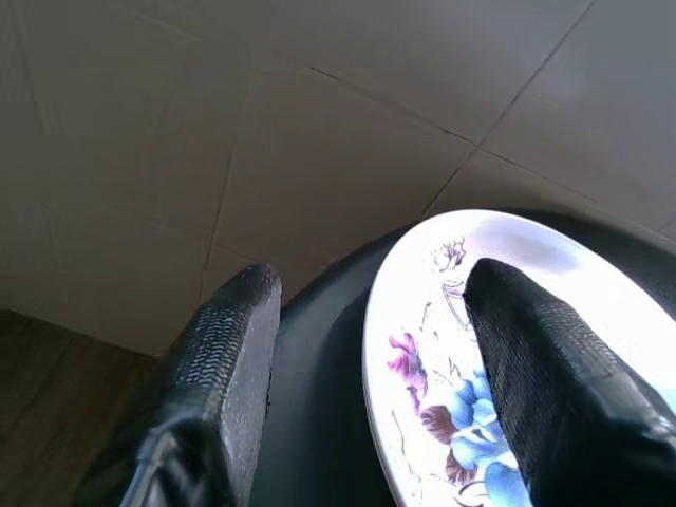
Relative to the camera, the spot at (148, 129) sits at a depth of 15.3 inches.
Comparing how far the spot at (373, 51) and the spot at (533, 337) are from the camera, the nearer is the spot at (533, 337).
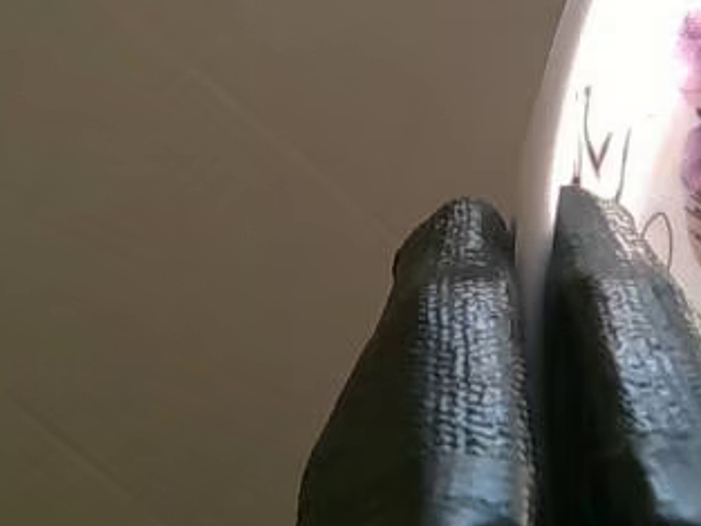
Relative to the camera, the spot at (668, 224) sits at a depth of 4.6 inches.
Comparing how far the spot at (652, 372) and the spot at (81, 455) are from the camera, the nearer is the spot at (652, 372).
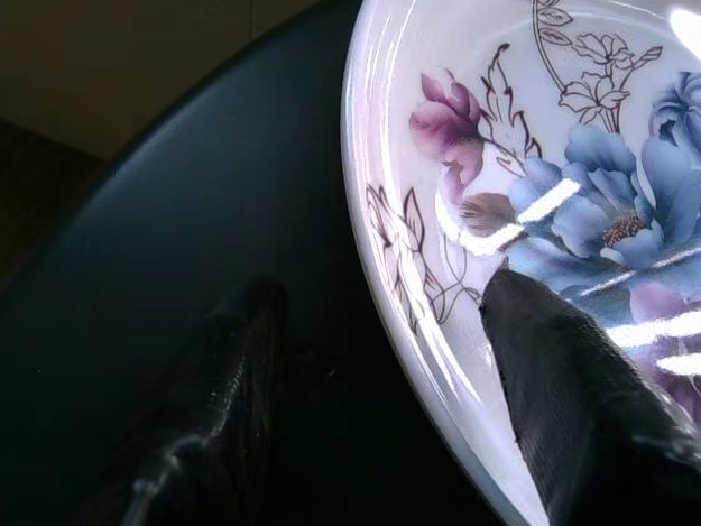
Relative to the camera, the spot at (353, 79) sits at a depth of 4.1 inches.
